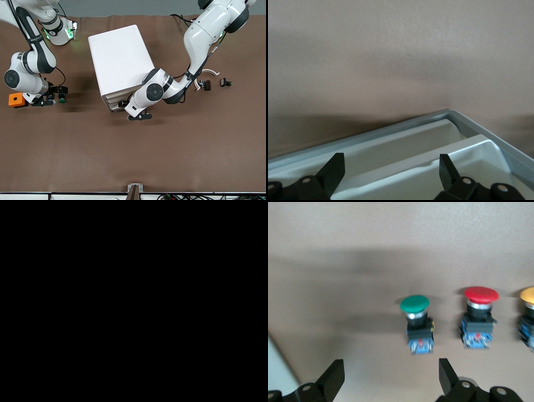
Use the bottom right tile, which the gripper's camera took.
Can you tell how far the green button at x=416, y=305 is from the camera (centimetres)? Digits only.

19.7

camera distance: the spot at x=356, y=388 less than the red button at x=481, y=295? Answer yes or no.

no

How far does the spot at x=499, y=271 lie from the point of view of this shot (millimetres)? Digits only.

193

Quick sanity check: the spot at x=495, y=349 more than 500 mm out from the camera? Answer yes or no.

no

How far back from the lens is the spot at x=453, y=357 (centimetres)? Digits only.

24.9

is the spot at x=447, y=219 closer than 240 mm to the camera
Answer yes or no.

yes

